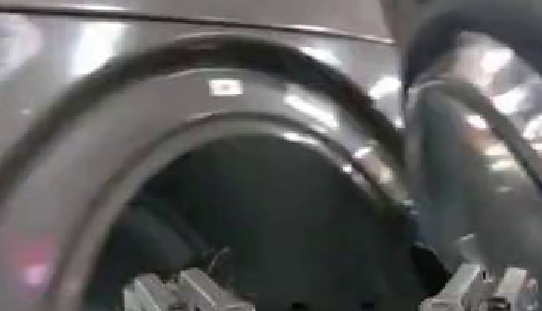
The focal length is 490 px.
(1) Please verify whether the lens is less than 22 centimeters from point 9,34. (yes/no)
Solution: no
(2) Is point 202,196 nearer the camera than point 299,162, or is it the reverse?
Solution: point 202,196
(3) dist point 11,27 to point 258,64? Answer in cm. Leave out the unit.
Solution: 22.3
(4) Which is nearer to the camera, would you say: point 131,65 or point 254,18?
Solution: point 131,65
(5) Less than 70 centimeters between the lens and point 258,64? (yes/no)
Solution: yes
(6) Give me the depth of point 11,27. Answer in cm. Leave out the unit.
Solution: 34.8
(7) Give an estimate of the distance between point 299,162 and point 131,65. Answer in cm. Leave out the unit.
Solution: 19.7
